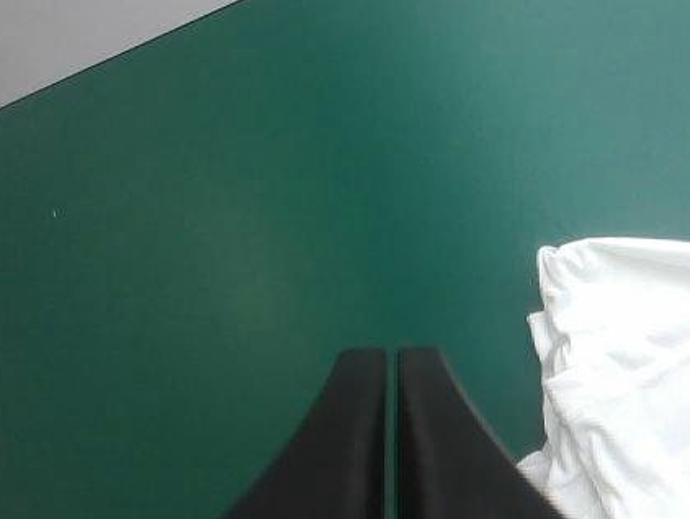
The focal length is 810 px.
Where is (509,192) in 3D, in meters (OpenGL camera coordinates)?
(0.099, 0.040, -0.482)

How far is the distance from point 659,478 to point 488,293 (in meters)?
0.131

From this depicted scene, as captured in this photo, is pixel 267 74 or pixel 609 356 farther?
pixel 267 74

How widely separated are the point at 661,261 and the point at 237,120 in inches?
12.09

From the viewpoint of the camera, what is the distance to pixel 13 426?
0.564m

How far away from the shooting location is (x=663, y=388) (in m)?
0.405

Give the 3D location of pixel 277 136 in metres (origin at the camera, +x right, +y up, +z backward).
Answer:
(-0.047, 0.086, -0.563)

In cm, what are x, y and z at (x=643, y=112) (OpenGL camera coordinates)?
(17.6, 8.7, -46.6)

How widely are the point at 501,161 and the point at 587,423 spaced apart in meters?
0.165

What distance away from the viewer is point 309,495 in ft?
0.264

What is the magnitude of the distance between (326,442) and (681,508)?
1.154 feet

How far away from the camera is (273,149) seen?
1.838ft

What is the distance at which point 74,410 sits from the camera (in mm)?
550

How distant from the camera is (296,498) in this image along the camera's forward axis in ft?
0.263

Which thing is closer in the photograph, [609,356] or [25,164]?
[609,356]

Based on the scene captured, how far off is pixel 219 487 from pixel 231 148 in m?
0.227

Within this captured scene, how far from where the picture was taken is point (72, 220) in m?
0.608

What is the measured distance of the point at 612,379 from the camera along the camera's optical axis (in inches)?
16.31

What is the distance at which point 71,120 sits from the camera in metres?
0.646

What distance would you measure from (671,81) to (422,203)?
16.5 cm
